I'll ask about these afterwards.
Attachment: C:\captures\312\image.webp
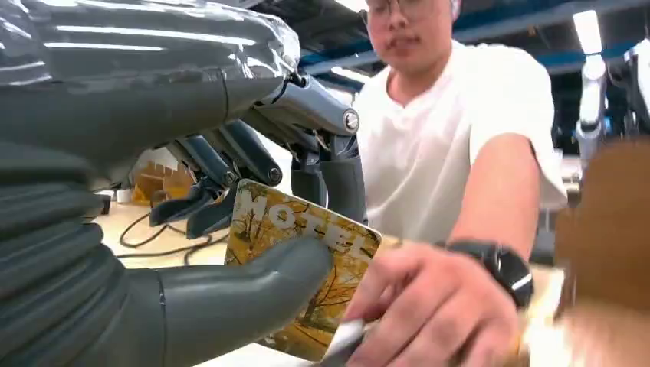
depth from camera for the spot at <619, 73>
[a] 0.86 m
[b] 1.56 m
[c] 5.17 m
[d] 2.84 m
[b] 1.56 m
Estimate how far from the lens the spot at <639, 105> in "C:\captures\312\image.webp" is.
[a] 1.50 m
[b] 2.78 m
[a] 1.50 m
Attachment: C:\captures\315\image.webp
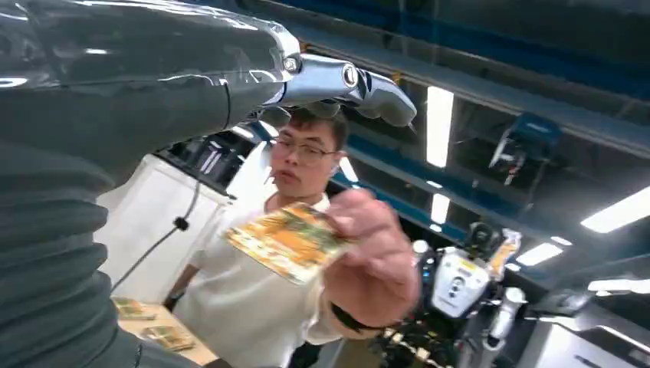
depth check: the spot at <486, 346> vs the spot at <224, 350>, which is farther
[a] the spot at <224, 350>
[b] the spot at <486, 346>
[b] the spot at <486, 346>
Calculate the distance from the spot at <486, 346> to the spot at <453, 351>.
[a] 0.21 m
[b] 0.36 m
[a] 0.21 m
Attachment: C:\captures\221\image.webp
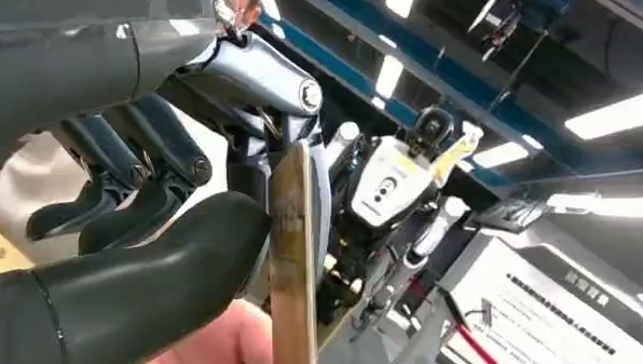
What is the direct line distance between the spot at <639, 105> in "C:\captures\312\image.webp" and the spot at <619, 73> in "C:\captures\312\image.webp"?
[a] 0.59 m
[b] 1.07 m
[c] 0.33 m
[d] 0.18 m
[d] 0.18 m
